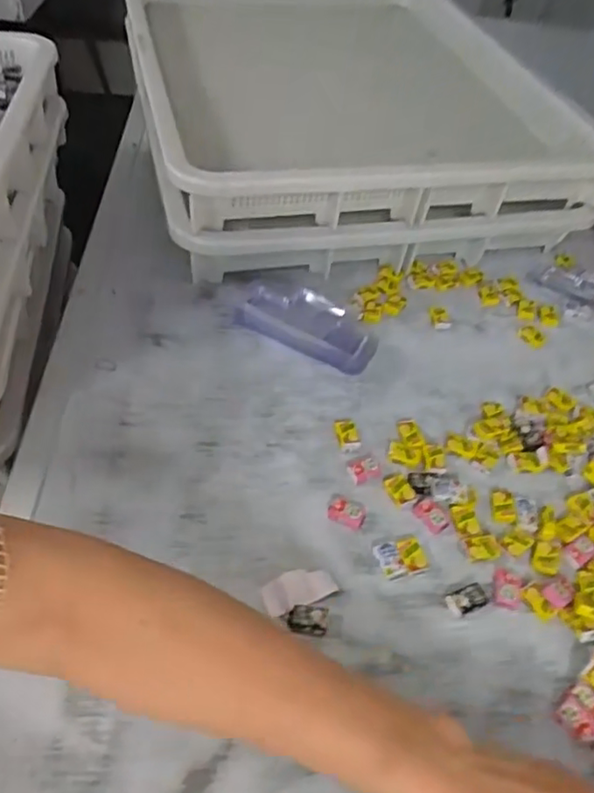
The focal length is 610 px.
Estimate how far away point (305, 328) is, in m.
0.57
